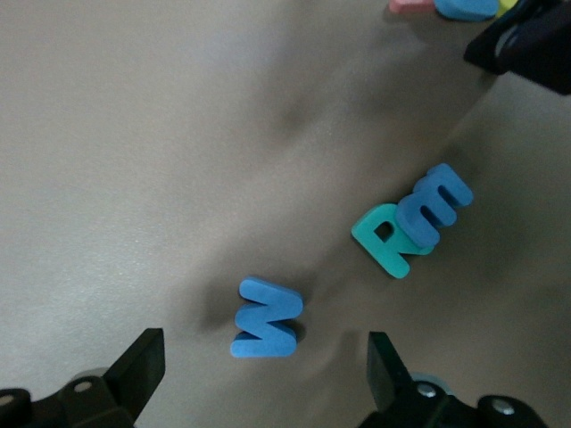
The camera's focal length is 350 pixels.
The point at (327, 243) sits 16.9 centimeters from the camera.
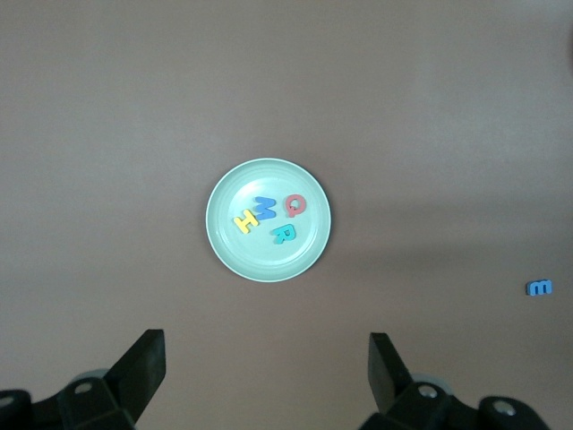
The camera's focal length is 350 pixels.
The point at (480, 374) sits 61.2 centimeters from the camera.
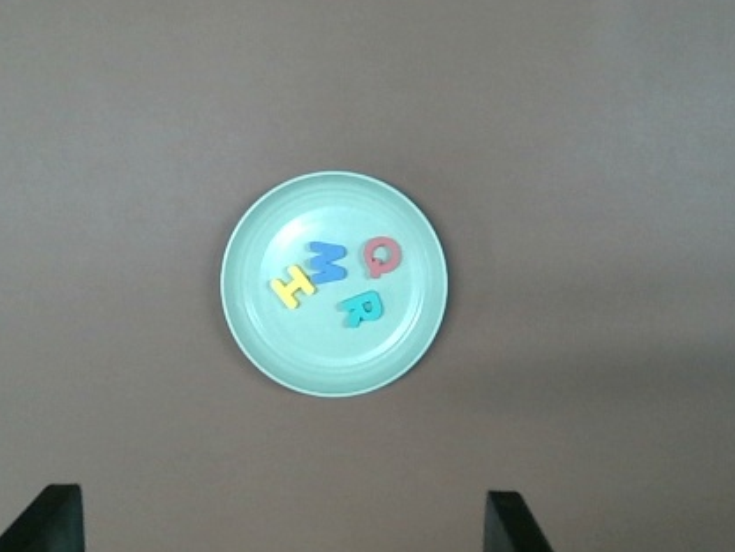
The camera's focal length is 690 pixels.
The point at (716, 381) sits 64.3 centimeters from the camera.
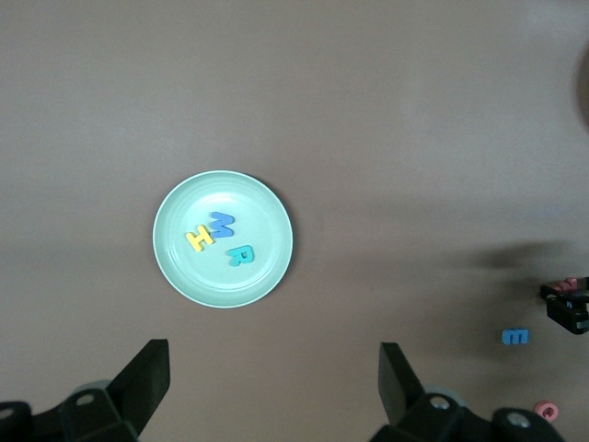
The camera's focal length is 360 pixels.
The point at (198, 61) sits 49.7 centimeters from the camera.
